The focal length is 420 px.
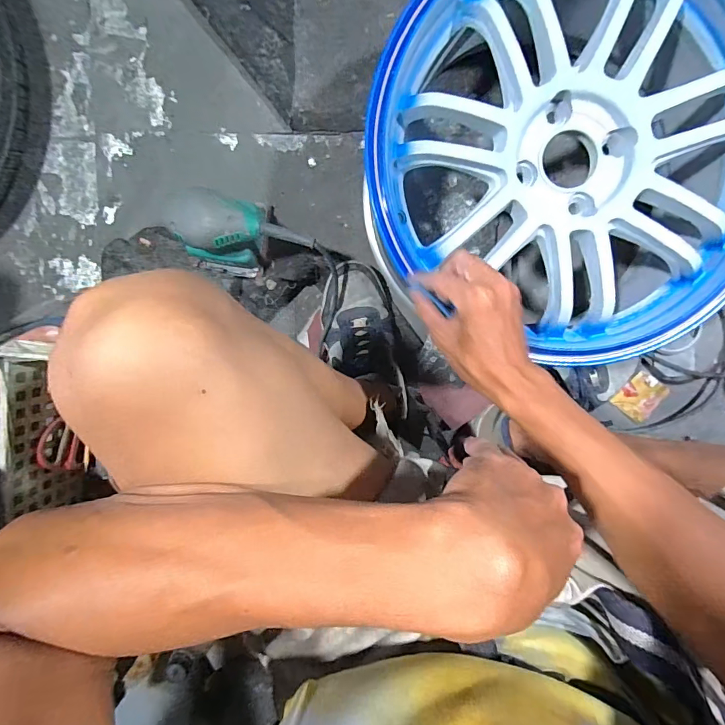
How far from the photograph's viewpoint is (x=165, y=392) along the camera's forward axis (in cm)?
19.7

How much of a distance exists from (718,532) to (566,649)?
13.4cm

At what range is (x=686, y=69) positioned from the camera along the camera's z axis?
0.471 meters

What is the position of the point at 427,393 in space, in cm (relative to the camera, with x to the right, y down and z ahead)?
(9.7, 4.6, 62.7)

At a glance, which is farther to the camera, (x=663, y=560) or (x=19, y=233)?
(x=19, y=233)

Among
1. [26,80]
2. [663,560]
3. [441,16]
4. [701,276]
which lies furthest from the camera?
[26,80]

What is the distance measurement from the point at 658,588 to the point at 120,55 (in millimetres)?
856

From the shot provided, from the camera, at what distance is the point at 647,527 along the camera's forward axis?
0.952ft

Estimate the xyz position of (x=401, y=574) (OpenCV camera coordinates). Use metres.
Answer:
(0.016, 0.088, 0.175)

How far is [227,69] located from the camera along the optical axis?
58.6 cm

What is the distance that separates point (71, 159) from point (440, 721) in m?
0.773

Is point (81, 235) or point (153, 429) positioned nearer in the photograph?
point (153, 429)

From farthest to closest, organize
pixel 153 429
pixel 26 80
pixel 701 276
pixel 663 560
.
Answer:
1. pixel 26 80
2. pixel 701 276
3. pixel 663 560
4. pixel 153 429

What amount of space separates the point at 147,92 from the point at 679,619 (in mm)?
828

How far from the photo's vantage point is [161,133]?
23.97 inches

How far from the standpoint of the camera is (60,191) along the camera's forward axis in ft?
2.034

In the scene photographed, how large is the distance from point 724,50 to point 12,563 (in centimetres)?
71.4

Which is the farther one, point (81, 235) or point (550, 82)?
point (81, 235)

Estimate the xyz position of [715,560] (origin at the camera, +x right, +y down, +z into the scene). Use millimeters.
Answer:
(230, 130, 274)

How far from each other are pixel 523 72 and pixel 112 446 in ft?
1.558

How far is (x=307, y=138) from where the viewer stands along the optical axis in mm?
606

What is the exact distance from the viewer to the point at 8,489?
551mm

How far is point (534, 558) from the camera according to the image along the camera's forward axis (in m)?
0.189
